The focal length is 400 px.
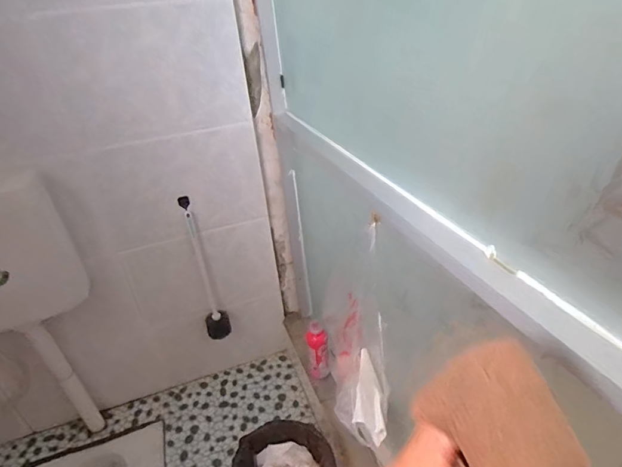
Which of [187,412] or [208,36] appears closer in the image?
[208,36]

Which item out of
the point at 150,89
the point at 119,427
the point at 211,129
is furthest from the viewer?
the point at 119,427

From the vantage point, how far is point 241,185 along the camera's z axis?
120.6 cm

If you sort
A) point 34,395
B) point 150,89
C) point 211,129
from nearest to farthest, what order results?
point 150,89 < point 211,129 < point 34,395

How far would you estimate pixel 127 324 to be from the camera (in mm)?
1316

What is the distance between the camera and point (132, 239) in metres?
1.16

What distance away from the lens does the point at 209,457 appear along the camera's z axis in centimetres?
125.4

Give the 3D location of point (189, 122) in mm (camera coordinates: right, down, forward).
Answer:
(-334, -304, 1104)

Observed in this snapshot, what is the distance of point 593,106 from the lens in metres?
1.05

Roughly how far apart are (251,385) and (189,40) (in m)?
1.14

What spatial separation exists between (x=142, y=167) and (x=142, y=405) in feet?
2.88

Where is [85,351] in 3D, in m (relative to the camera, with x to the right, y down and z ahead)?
(-0.717, 0.375, 1.279)

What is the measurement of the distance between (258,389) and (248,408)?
3.11 inches

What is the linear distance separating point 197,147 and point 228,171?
109mm

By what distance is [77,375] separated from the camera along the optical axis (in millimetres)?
1304

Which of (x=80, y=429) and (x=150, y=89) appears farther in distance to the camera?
(x=80, y=429)

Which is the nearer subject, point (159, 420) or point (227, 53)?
point (227, 53)

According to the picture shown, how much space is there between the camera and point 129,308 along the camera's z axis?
1.28 meters

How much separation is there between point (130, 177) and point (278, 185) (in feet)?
1.39

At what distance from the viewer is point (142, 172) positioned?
1.07 m

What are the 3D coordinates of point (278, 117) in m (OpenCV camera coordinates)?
(-0.092, -0.327, 1.133)

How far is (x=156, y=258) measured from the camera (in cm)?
121.4

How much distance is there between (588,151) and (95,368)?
63.68 inches
